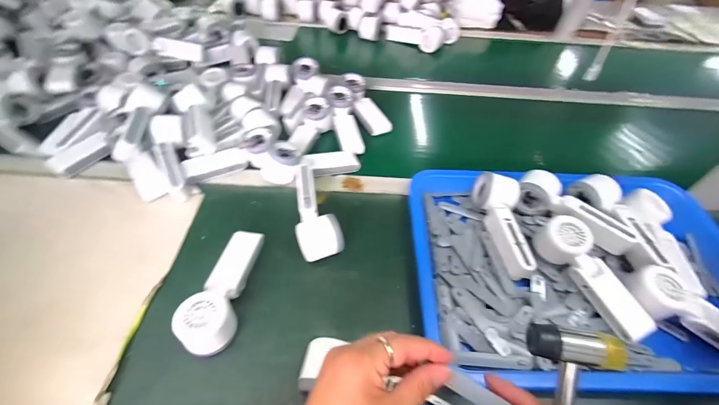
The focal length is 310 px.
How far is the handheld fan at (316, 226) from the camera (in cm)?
48.3
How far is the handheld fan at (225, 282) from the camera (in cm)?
41.1
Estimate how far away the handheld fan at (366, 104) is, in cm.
68.6
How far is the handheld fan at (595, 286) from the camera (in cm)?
41.0
